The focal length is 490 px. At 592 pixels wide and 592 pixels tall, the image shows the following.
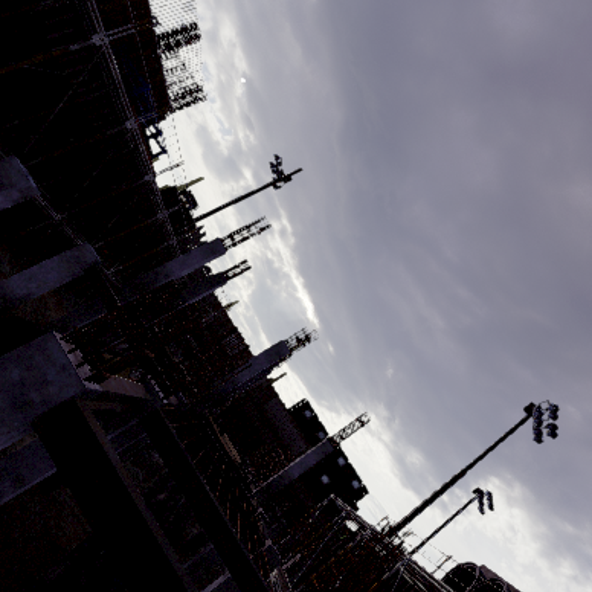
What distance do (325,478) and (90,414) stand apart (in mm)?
48358

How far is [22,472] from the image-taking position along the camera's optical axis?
903 cm

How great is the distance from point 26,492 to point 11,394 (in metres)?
9.67

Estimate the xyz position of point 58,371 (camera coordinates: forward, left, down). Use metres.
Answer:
(4.68, 2.03, 0.67)

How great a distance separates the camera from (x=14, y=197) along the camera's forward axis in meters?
10.5

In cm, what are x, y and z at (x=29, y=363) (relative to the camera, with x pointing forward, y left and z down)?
(467, 226, 59)

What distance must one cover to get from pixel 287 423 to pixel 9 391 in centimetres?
4767

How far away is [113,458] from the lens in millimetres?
4801

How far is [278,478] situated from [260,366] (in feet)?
23.0

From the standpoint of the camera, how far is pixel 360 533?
906 inches

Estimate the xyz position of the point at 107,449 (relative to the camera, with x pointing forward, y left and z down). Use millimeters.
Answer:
(4791, 1661, 1401)

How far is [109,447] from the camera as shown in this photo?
192 inches

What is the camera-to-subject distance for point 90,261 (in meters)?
15.0

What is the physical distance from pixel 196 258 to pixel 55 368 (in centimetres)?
1605

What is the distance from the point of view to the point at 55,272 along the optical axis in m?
14.8

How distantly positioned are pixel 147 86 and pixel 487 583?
22.9 meters

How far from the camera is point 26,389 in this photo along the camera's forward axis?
462 cm

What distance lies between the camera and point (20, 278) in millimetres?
14695
